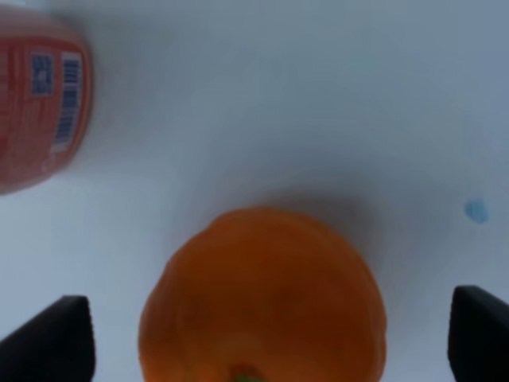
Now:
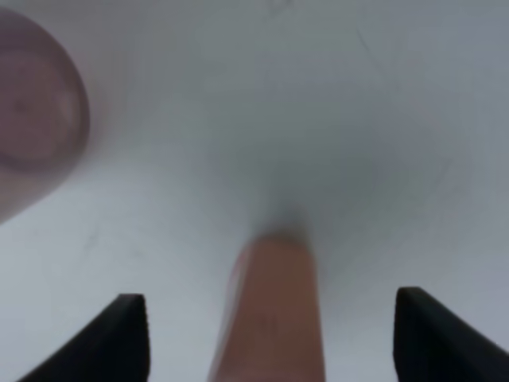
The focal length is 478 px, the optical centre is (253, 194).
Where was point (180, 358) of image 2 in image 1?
out of view
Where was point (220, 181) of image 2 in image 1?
out of view
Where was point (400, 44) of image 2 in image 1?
out of view
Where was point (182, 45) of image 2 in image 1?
out of view
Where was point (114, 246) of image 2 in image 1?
out of view
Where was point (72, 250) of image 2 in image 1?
out of view
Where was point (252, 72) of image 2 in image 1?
out of view
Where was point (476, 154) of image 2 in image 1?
out of view
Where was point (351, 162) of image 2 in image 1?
out of view
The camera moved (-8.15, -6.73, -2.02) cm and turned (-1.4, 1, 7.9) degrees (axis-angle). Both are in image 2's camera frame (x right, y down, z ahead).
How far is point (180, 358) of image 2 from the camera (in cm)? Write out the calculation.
In image 1: out of view, so can't triangulate
Depth by eye ≈ 19.4 cm
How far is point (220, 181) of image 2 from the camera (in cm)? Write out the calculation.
In image 1: out of view, so can't triangulate
Depth by eye ≈ 17.6 cm
